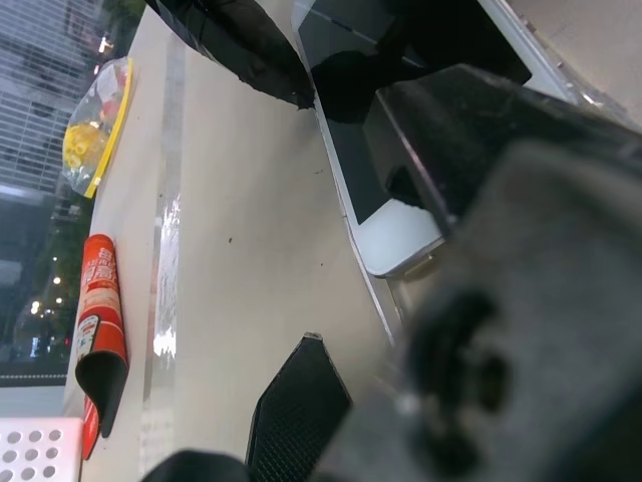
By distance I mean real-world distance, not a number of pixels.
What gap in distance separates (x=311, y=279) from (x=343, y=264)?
15 mm

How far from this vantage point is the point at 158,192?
29.3 cm

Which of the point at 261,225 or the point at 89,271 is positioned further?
the point at 89,271

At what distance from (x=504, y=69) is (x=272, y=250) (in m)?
0.096

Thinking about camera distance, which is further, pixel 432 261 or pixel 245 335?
pixel 245 335

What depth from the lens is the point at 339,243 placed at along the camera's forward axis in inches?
4.68

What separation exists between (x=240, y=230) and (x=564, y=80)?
13.0 cm

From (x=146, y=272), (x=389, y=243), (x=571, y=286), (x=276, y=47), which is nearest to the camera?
(x=571, y=286)

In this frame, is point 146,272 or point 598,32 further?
point 146,272

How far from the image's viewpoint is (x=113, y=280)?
0.312 m

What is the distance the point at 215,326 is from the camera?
0.572 feet

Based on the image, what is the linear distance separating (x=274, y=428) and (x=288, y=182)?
0.096 metres

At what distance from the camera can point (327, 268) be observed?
12.0 cm

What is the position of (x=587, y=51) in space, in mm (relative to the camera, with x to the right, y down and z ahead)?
(52, -38, 77)

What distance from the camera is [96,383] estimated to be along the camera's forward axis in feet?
0.861

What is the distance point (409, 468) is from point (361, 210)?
2.59 inches

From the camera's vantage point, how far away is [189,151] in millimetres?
257

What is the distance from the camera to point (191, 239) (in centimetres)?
22.1

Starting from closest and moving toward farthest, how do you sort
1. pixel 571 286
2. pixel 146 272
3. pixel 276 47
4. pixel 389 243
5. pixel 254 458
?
pixel 571 286
pixel 254 458
pixel 389 243
pixel 276 47
pixel 146 272

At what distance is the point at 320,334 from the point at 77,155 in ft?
1.710

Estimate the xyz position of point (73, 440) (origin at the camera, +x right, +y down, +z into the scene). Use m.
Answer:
(-0.190, 0.152, 0.299)

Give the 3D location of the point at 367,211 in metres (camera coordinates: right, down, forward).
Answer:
(0.011, -0.008, 0.098)

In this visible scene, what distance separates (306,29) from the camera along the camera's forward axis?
0.156 meters
